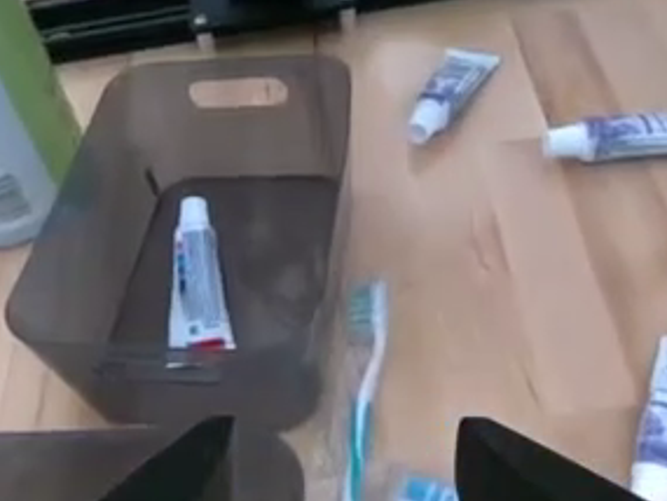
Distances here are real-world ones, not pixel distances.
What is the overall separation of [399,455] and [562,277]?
0.13 metres

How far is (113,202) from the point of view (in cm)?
43.2

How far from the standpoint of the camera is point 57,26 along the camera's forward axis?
61.2 cm

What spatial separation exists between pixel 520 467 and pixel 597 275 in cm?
33.6

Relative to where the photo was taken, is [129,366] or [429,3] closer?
[129,366]

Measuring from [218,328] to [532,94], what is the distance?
0.849 ft

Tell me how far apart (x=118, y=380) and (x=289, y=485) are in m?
0.09

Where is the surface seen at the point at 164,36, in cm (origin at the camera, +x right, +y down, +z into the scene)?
(-13.0, -16.3, 59.1)

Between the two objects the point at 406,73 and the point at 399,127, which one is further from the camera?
the point at 406,73

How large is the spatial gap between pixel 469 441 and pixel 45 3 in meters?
0.62

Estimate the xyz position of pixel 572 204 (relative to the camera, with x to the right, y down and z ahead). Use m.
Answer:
(0.132, -0.024, 0.436)

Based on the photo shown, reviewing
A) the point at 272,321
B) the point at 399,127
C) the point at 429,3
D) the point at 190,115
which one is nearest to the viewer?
the point at 272,321

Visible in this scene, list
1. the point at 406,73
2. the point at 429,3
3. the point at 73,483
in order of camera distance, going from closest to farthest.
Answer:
the point at 73,483 < the point at 406,73 < the point at 429,3

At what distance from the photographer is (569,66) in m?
0.52

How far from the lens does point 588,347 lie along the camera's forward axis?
373 millimetres

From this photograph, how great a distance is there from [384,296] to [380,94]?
178 millimetres

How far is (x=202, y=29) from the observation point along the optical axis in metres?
0.57

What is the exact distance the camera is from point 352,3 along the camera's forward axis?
566 mm

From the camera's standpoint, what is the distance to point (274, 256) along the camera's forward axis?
433mm

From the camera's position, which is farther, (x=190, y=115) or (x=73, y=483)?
(x=190, y=115)

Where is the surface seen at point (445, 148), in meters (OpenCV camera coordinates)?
(0.068, -0.061, 0.479)

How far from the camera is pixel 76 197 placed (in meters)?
0.39

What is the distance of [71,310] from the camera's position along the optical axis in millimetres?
366
